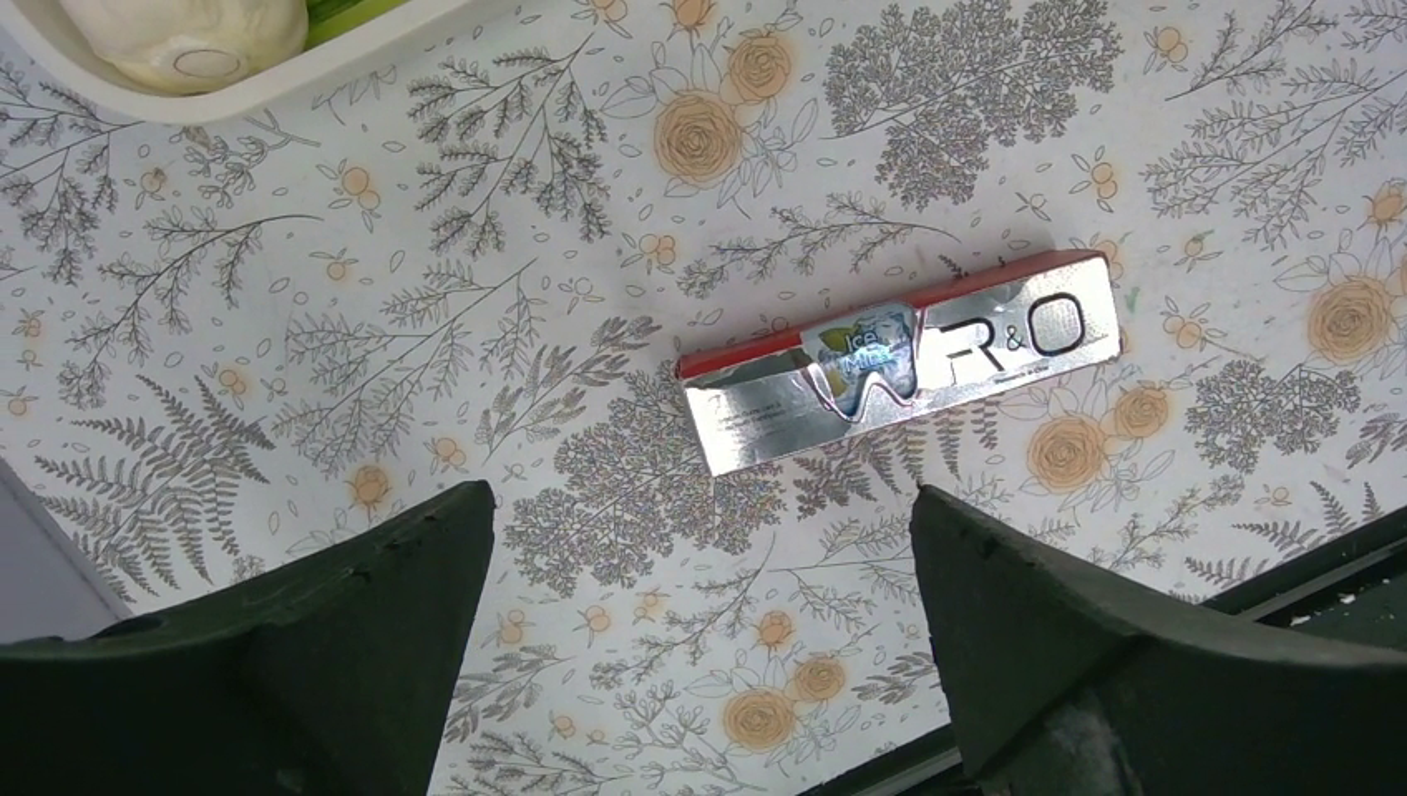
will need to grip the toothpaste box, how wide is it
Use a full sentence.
From the image, the width of the toothpaste box is estimated at 0.051 m.

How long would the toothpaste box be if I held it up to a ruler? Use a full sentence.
The span of the toothpaste box along its longest direction is 0.185 m.

